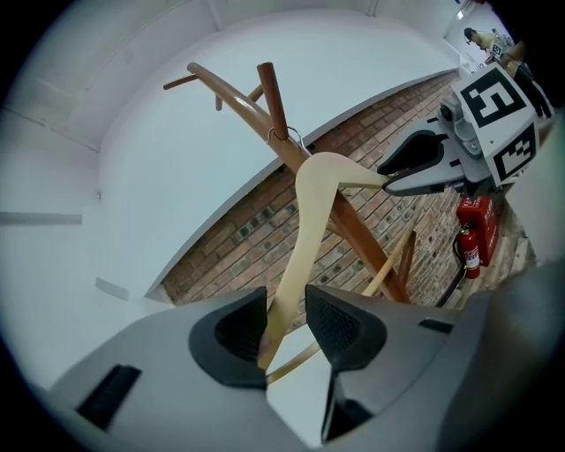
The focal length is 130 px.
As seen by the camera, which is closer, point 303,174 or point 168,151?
point 303,174

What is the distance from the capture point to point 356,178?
132 mm

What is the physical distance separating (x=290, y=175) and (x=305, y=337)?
0.758m

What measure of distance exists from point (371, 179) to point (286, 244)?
19.03 inches

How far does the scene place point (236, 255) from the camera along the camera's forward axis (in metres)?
0.614

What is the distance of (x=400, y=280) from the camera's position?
0.500ft

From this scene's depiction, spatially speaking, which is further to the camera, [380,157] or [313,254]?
[380,157]

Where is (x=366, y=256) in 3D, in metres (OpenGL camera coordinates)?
(0.108, -0.042, -0.154)

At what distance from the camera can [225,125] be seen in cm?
46.7

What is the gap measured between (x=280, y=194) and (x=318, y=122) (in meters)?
0.348

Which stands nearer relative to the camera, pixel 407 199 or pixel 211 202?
pixel 211 202

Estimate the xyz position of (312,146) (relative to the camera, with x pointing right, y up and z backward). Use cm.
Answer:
(13.6, 37.2, -58.5)

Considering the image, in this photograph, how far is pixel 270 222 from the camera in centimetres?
60.1

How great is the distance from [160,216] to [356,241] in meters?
0.757

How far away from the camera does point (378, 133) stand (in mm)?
558

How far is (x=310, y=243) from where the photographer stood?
10.7 cm

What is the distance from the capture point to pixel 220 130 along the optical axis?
468mm

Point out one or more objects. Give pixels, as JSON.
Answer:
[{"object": "hanger", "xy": [310, 220]}, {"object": "hook", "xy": [300, 139]}]
